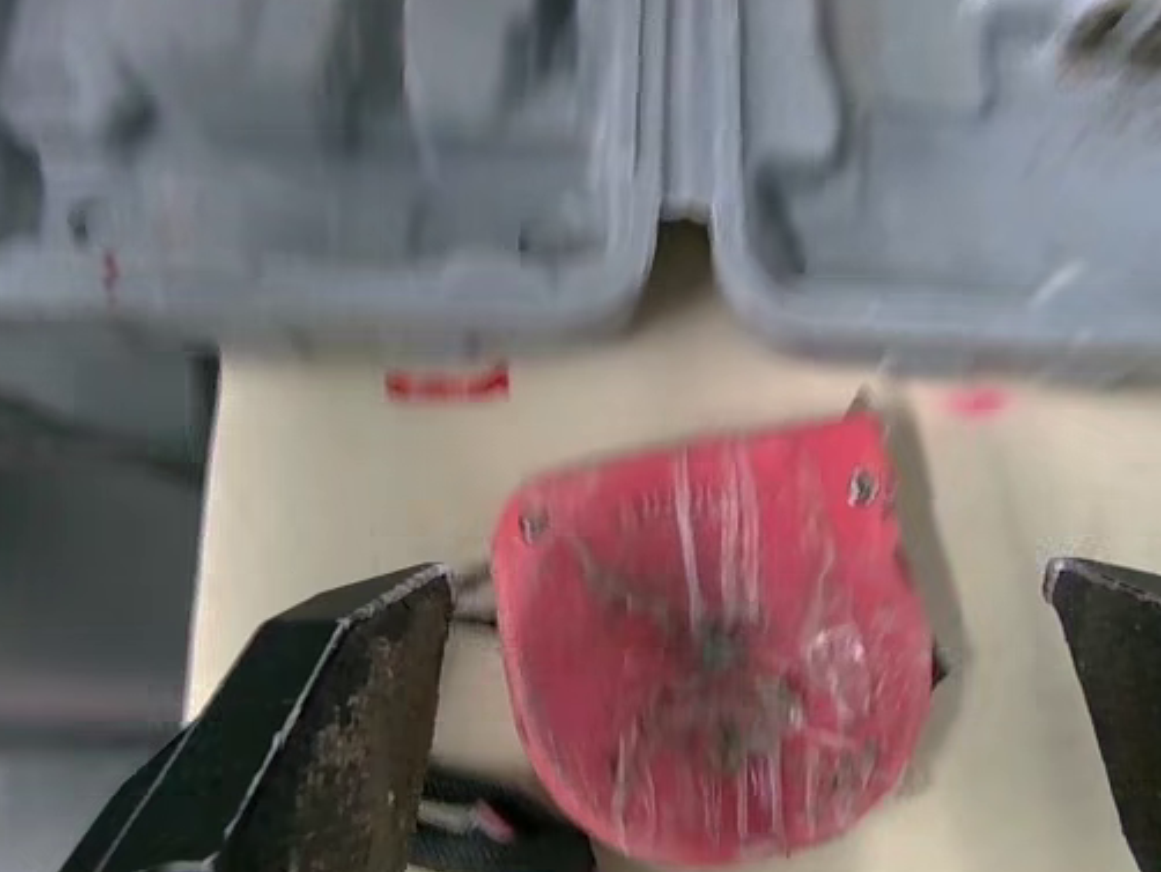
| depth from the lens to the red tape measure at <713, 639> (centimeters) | 12.5 |
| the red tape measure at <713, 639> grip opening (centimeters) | 5.9 |
